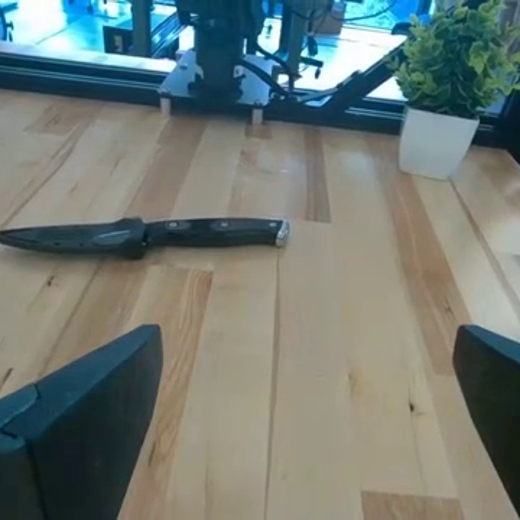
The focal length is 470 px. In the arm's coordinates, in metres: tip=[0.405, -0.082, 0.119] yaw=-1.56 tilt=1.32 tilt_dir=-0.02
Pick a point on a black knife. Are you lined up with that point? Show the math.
Black knife: at (122, 239)
Where the gripper would land, going straight down: below the picture
Offset right in the picture ≈ -0.104 m
Offset up in the picture ≈ 0.193 m
Picture right, in the arm's axes = (cos(yaw), sin(yaw)) = (cos(-1.56), sin(-1.56)) = (0.011, -1.000)
Picture up, in the arm's axes = (-sin(yaw), cos(yaw)) = (1.000, 0.011)
Move = offset right × picture right + offset up × picture up = -0.104 × (0.011, -1.000) + 0.193 × (1.000, 0.011) = (0.192, 0.106) m
Goal = tip + move = (0.405, -0.082) + (0.192, 0.106) = (0.597, 0.024) m
Distance to move = √(0.192² + 0.106²) = 0.219 m
Lined up (within 0.02 m)? 0.219 ≥ 0.02, so no
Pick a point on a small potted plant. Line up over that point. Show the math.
Small potted plant: at (460, 67)
Where the gripper would land, going straight down: below the picture
Offset right in the picture ≈ 0.153 m
Offset up in the picture ≈ 0.353 m
Picture right, in the arm's axes = (cos(yaw), sin(yaw)) = (cos(-1.56), sin(-1.56)) = (0.011, -1.000)
Picture up, in the arm's axes = (-sin(yaw), cos(yaw)) = (1.000, 0.011)
Move = offset right × picture right + offset up × picture up = 0.153 × (0.011, -1.000) + 0.353 × (1.000, 0.011) = (0.355, -0.149) m
Goal = tip + move = (0.405, -0.082) + (0.355, -0.149) = (0.760, -0.231) m
Distance to move = √(0.355² + (-0.149)²) = 0.385 m
Already lined up (within 0.02 m)? 0.385 ≥ 0.02, so no
